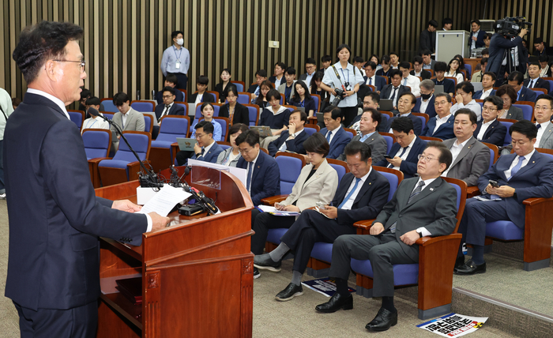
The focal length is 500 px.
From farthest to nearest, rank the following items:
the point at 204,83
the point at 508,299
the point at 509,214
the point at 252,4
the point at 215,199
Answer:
the point at 252,4 > the point at 204,83 > the point at 509,214 > the point at 508,299 > the point at 215,199

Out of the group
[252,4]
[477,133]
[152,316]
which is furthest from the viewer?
[252,4]

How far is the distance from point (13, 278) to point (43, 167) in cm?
36

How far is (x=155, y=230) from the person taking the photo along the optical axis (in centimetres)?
160

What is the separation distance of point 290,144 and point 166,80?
3582 millimetres

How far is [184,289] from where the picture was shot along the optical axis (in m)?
1.72

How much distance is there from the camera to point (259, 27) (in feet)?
33.7

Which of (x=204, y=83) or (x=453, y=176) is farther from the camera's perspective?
(x=204, y=83)

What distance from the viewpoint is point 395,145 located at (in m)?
4.39

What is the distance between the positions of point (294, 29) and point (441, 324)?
8888 mm

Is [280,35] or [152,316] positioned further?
[280,35]

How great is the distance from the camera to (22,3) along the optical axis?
7777 mm

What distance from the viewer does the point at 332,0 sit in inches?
440

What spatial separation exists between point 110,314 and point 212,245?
708 mm

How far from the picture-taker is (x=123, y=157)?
5648 mm

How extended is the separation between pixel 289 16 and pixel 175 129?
5.31 meters

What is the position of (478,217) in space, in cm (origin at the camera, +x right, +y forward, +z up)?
(135, 332, -32)

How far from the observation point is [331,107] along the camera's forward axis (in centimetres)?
527

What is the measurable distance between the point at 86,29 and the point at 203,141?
14.9 feet

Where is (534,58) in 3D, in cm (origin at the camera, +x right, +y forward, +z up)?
(459, 884, 197)

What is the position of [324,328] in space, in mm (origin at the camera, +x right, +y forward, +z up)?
(266, 2770, -892)

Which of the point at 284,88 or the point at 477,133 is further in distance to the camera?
the point at 284,88

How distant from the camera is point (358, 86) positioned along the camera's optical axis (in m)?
6.64
